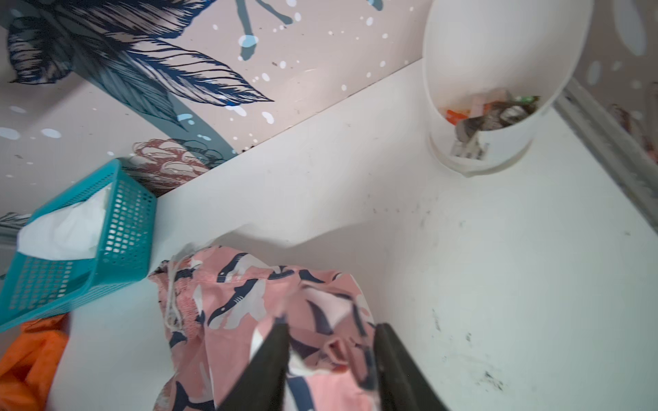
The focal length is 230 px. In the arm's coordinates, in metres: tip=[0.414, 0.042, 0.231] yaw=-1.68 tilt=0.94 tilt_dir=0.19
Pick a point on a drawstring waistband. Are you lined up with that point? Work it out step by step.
Drawstring waistband: at (174, 295)
Where the gripper would land if lowered vertically: (398, 321)
Error right in the picture ~ -0.339 m
Error up in the picture ~ 0.029 m
Picture right, in the arm's axes = (cos(yaw), sin(yaw)) = (cos(-1.68), sin(-1.68)) = (-0.109, -0.994)
Picture up, in the arm's axes = (-sin(yaw), cos(yaw)) = (0.994, -0.109)
Move = error right * picture right + error up * picture up = -0.339 * (-0.109, -0.994) + 0.029 * (0.994, -0.109) = (0.066, 0.334) m
Goal = tip + move = (0.414, 0.042) + (0.066, 0.334) = (0.480, 0.376) m
Distance to move = sqrt(0.066**2 + 0.334**2) = 0.340 m
Lined up (within 0.02 m)? 0.340 >= 0.02, so no
